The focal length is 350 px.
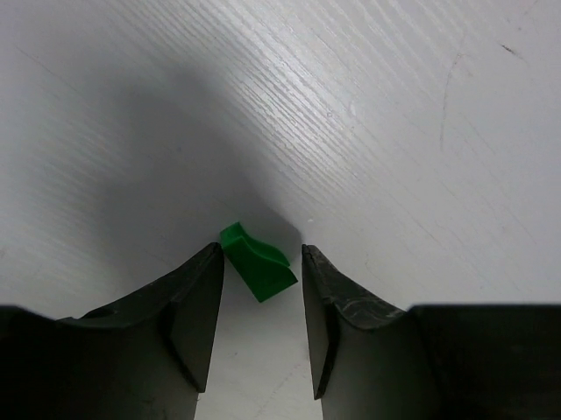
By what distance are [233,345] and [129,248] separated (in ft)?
0.232

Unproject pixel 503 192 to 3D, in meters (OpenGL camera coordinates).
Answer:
(0.114, 0.010, -0.169)

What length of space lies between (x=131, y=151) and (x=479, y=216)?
164 millimetres

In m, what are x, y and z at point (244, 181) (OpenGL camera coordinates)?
(-0.012, 0.013, -0.142)

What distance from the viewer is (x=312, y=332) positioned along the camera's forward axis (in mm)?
107

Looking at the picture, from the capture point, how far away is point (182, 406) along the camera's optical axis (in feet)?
0.291

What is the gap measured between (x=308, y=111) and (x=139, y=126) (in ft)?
0.214

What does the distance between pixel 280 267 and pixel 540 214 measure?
14.3 centimetres

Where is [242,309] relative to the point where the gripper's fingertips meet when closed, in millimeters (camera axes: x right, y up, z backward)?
(-10, -29, -15)

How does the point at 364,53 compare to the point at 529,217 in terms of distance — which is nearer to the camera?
the point at 364,53

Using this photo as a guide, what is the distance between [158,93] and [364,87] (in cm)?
8.0

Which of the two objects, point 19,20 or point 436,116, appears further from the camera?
point 436,116

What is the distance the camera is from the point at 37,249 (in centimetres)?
13.7

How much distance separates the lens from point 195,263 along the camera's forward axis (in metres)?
0.116

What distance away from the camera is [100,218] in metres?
0.137

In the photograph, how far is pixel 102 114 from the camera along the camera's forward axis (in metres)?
0.124

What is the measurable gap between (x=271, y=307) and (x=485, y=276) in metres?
0.119

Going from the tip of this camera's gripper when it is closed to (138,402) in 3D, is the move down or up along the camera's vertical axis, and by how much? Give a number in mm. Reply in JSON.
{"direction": "down", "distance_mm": 20}

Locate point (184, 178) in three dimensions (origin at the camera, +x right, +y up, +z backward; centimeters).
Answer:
(-3.6, 1.4, -13.7)

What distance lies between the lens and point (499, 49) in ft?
0.468

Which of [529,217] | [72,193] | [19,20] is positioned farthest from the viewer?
[529,217]

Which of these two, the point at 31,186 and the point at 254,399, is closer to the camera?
the point at 31,186

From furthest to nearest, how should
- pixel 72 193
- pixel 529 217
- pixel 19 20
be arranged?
pixel 529 217, pixel 72 193, pixel 19 20

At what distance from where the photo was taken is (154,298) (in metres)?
0.085

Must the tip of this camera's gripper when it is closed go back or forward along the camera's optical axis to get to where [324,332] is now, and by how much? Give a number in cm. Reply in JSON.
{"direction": "back", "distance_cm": 7.0}

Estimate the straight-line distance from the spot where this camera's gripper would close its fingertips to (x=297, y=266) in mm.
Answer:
22

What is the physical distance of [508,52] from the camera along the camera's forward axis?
0.144 meters
